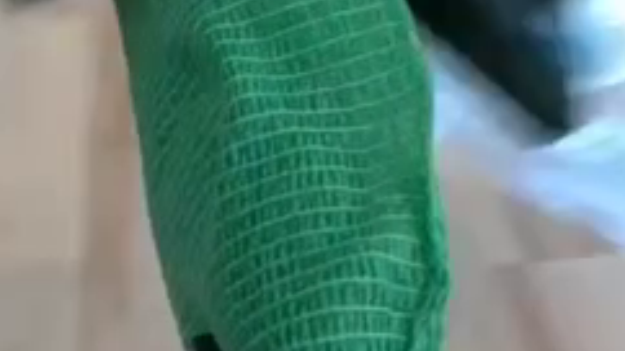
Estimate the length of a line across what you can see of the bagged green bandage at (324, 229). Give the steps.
True size ≈ 3.1 cm
Opposite edges: (160, 257), (440, 211)
Apparent size = √((440 - 160)² + (257 - 211)²) = 284 px
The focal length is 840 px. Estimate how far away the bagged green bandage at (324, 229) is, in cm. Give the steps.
Depth = focal length · true size / apparent size = 840 · 3.1 / 284 = 9.2 cm
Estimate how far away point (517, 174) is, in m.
0.303
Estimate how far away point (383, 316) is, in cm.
7.9
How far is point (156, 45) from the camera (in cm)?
10.2
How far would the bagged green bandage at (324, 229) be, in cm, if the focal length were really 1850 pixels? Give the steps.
Depth = focal length · true size / apparent size = 1850 · 3.1 / 284 = 20.2 cm
